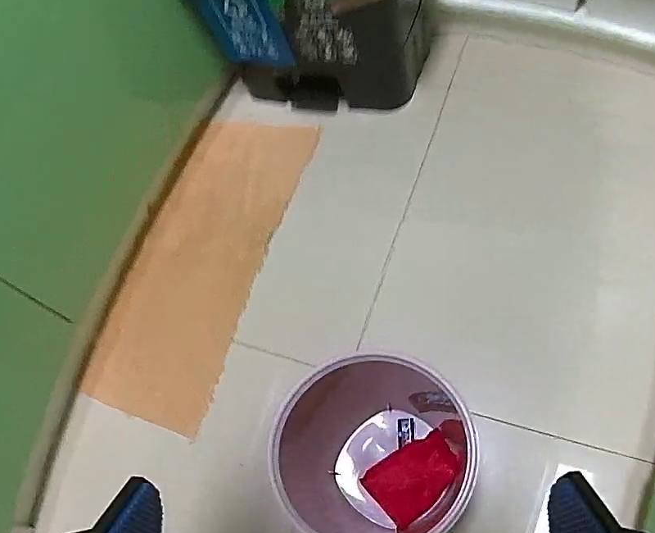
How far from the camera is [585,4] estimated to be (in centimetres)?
80.2

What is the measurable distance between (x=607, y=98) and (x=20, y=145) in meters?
1.006

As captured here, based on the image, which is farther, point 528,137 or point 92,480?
point 528,137

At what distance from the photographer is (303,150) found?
0.934 m

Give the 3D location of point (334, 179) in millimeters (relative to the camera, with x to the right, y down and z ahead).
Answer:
(11, -154, 883)

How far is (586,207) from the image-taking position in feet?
2.443

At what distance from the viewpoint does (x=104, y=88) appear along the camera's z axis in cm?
73.8

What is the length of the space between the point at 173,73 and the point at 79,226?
1.115 ft

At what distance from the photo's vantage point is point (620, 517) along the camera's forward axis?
0.527 m

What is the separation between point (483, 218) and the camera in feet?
2.553

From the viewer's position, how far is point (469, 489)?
1.407 ft

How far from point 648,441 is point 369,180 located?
1.996 feet

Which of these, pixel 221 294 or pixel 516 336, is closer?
pixel 516 336

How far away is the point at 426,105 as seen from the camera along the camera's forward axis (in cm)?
91.8

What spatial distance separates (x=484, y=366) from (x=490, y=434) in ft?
0.314

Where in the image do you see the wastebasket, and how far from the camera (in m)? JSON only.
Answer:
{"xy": [375, 454], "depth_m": 0.616}

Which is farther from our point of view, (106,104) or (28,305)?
(106,104)

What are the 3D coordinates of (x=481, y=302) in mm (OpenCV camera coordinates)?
(224, 50, 714)
